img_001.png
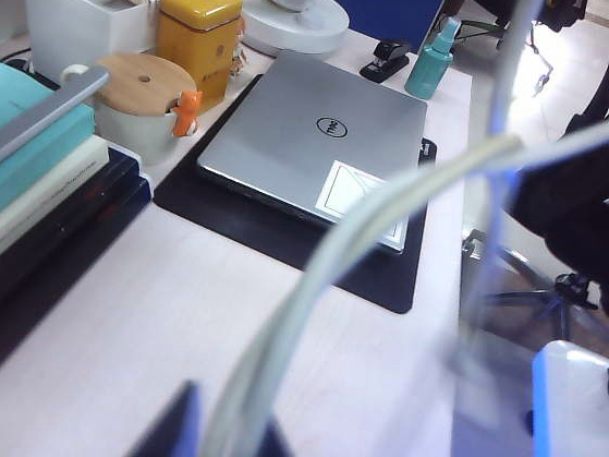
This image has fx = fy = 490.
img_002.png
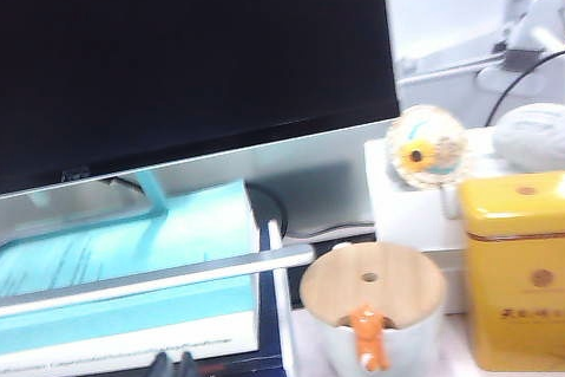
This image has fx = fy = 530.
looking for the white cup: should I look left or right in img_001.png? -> left
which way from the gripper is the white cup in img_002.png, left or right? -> right
